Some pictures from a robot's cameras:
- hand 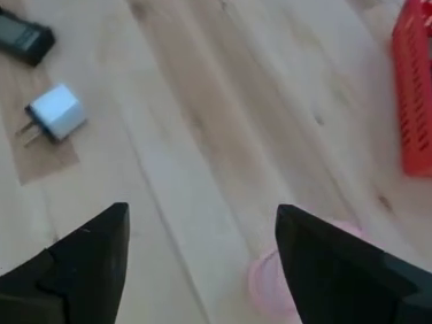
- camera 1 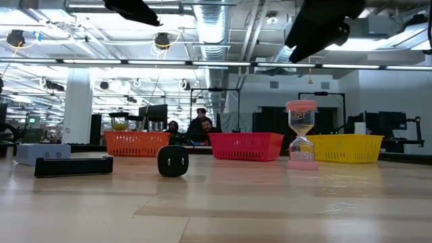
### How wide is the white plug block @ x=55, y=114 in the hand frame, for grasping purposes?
About 3.4 cm.

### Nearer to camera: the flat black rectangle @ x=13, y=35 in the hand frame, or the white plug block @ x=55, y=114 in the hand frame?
The white plug block.

